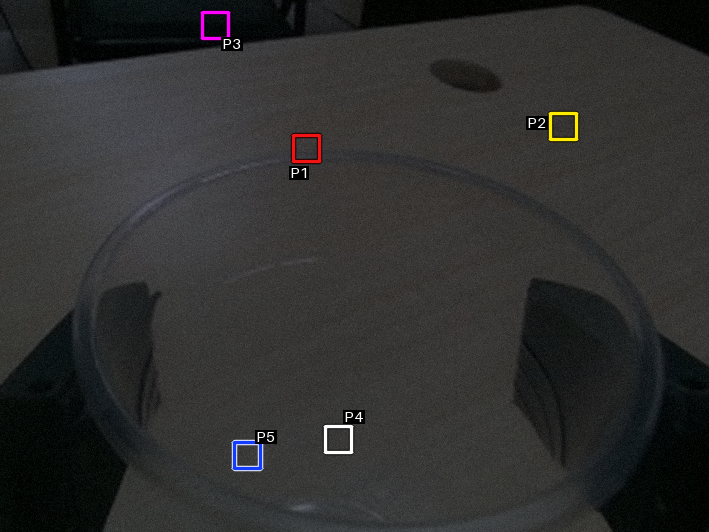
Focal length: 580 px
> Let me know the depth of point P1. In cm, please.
29.9 cm
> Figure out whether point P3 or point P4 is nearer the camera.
point P4
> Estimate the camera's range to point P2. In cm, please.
37.5 cm
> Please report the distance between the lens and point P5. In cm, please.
16.6 cm
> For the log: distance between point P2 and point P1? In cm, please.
17.0 cm
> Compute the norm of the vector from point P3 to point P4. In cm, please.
95.8 cm
